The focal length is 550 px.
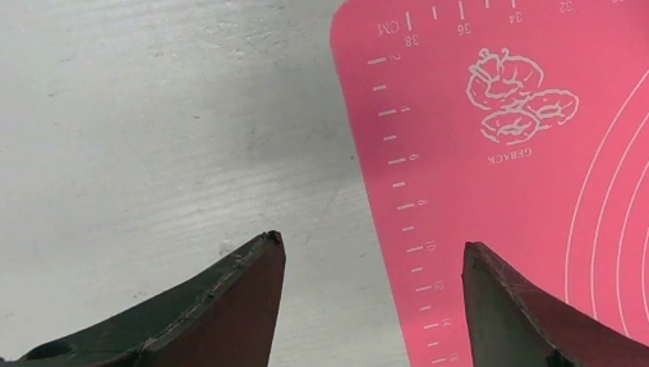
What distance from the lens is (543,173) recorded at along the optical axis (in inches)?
8.31

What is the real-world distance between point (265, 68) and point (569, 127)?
0.382 feet

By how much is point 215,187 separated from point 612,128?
154 millimetres

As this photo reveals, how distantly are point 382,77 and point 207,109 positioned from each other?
6.3 cm

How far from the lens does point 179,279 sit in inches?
8.76

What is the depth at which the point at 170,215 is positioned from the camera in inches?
8.39

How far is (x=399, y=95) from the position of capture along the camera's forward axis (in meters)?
0.199

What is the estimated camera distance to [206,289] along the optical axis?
106 millimetres

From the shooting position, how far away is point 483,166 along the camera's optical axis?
0.687 feet

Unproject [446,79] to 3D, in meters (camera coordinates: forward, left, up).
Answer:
(0.197, -0.045, 0.038)

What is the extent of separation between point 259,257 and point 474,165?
4.37 inches

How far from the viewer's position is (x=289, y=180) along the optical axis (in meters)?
0.210

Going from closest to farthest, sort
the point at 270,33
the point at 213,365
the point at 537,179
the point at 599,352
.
1. the point at 599,352
2. the point at 213,365
3. the point at 270,33
4. the point at 537,179

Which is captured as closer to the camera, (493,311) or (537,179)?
(493,311)

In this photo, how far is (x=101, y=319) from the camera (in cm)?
22.7

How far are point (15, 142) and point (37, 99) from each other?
18 mm

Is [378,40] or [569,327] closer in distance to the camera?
[569,327]

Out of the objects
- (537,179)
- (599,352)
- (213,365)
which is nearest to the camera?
(599,352)

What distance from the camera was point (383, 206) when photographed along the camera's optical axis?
214mm

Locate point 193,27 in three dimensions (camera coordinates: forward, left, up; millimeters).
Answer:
(190, 43, 52)

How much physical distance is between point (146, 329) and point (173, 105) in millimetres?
124

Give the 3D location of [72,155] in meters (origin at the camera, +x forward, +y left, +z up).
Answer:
(0.204, 0.087, 0.010)
